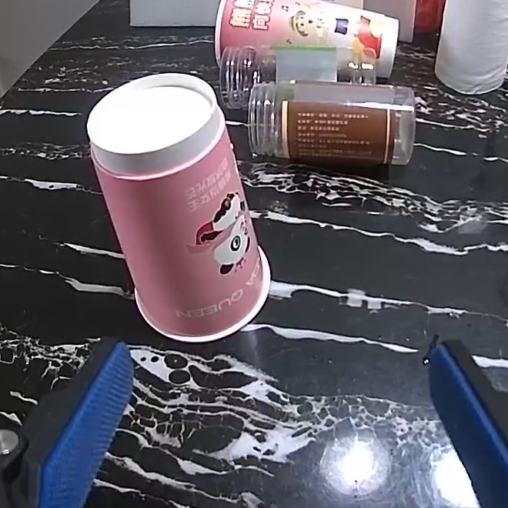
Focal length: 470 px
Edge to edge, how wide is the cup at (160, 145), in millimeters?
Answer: 66 millimeters
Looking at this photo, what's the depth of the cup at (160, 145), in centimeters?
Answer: 18.7 centimeters
